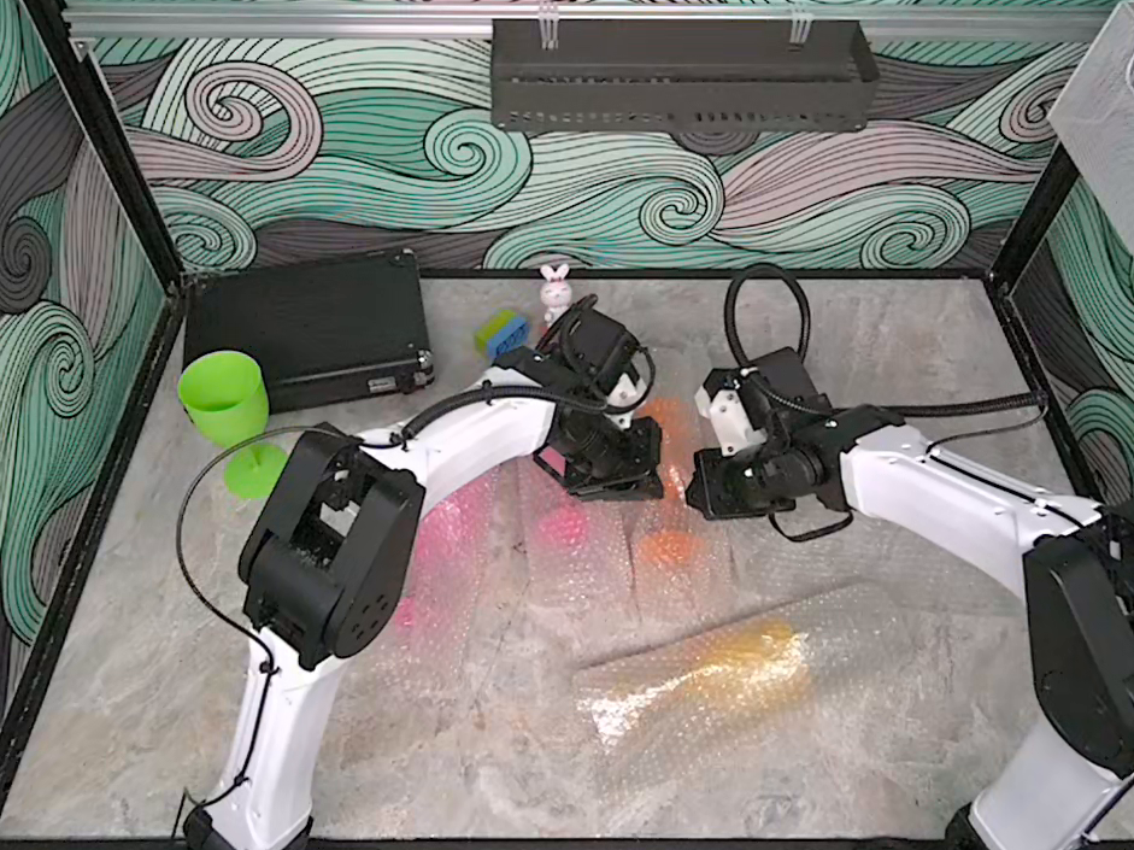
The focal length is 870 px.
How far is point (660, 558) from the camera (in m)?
0.87
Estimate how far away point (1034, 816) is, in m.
0.59
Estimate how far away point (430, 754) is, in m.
0.83
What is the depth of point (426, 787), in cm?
80.8
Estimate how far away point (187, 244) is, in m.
1.24
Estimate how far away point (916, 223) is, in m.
1.23
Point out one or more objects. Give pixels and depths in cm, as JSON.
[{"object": "yellow wine glass wrapped", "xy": [767, 664], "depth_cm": 79.5}, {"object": "bubble wrap of yellow glass", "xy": [835, 681], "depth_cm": 80.3}]
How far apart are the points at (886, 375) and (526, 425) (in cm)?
61.9
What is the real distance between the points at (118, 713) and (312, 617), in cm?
44.8
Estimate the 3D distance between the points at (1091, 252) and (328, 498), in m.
0.99
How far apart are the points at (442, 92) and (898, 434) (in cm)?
68.8
